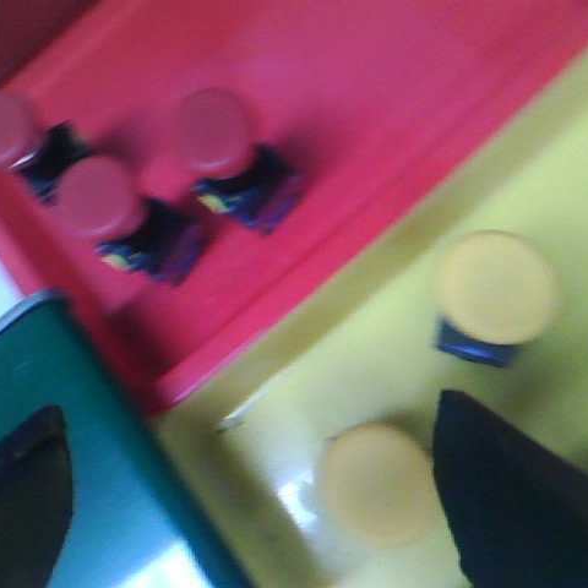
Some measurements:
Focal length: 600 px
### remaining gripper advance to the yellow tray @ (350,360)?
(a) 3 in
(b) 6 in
b

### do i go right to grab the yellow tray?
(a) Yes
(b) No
a

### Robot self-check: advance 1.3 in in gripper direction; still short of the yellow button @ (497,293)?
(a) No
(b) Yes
b

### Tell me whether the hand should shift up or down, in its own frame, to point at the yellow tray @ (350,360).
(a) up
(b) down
b

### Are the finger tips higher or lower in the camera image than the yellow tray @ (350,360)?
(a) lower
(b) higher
a

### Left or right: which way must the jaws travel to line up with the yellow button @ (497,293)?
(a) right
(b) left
a

